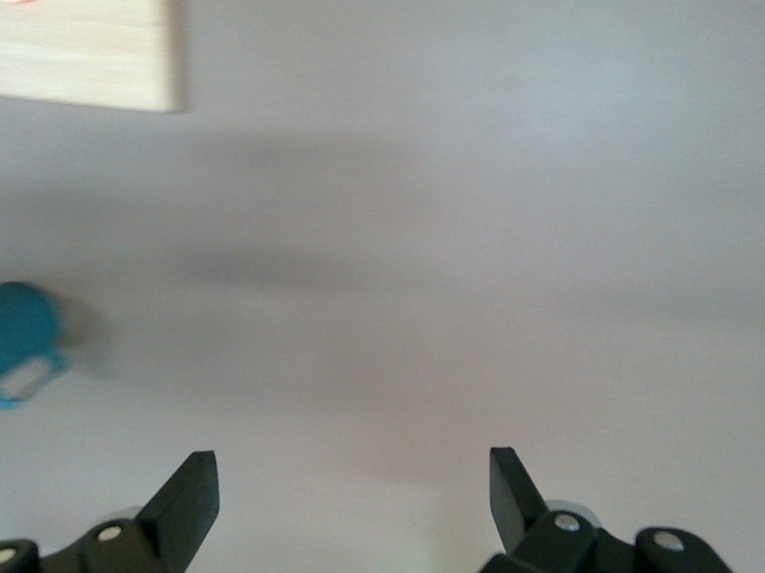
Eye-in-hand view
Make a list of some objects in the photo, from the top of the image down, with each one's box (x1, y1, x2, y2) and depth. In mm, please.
wooden cutting board: [0, 0, 179, 111], 373 mm
blue mug: [0, 282, 66, 409], 431 mm

